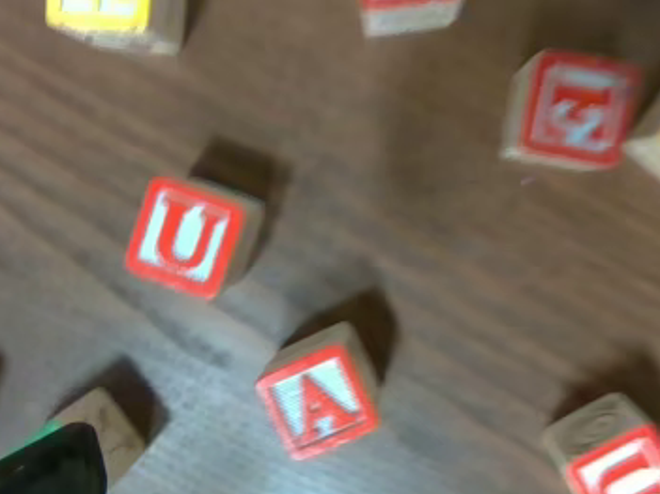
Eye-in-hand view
The camera is separated from pixel (613, 318) by 205 mm.
The scene depth at pixel (412, 115) is 207 mm.
A string stretched from pixel (371, 121) to pixel (341, 192) would measure 26 mm.
